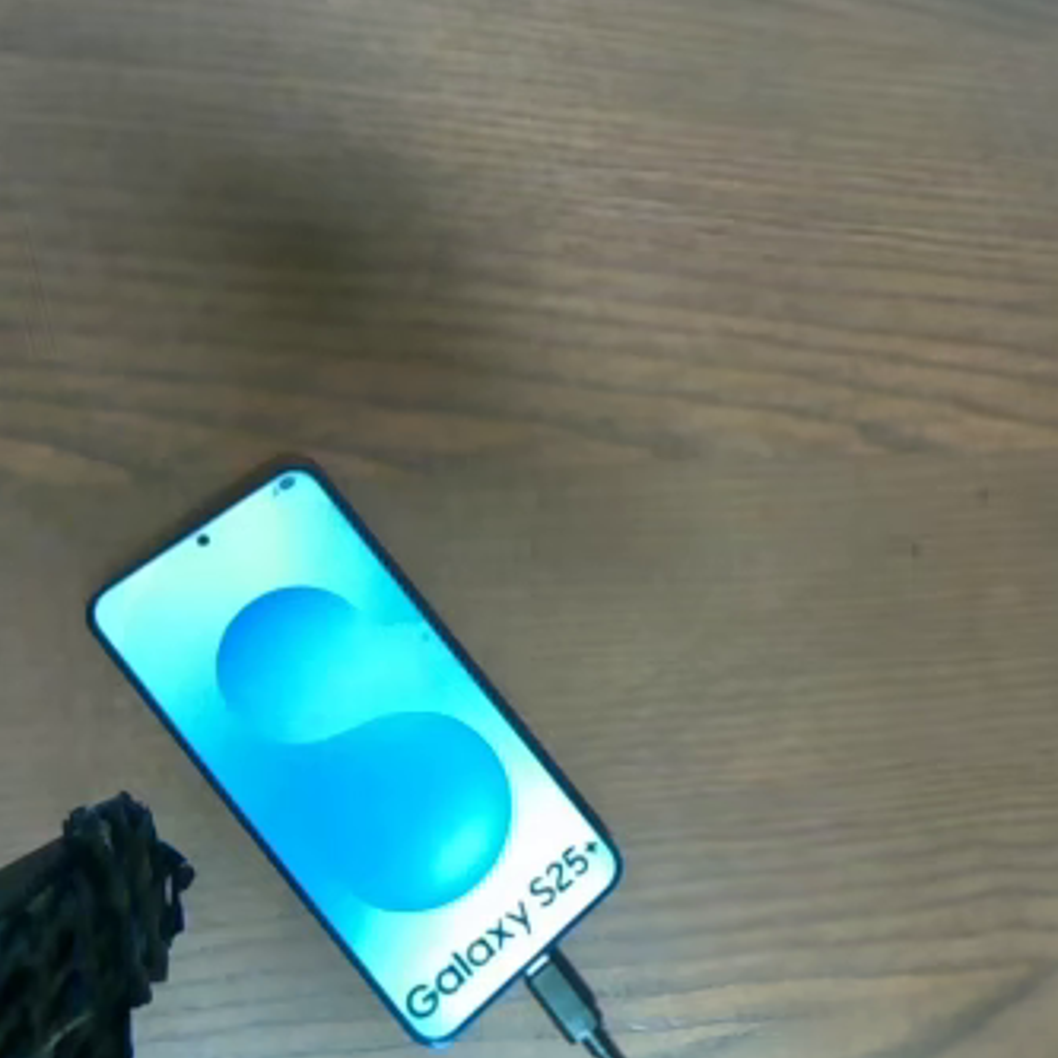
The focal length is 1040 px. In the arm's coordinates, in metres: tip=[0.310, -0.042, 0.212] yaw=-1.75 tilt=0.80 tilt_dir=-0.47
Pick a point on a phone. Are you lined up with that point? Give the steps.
Phone: pixel (411, 808)
Where the gripper would land if lowered vertically: (420, 855)
Gap right in the image ≈ -0.004 m
Gap up in the image ≈ 0.012 m
Image right, in the arm's axes = (cos(yaw), sin(yaw)) = (cos(-1.75), sin(-1.75)) = (-0.178, -0.984)
Image up, in the arm's axes = (-sin(yaw), cos(yaw)) = (0.984, -0.178)
Move = gap right × image right + gap up × image up = -0.004 × (-0.178, -0.984) + 0.012 × (0.984, -0.178) = (0.013, 0.002) m
Goal = tip + move = (0.310, -0.042) + (0.013, 0.002) = (0.323, -0.040) m
Distance to move = √(0.013² + 0.002²) = 0.013 m
Lined up (within 0.02 m)? 0.013 < 0.02, so yes
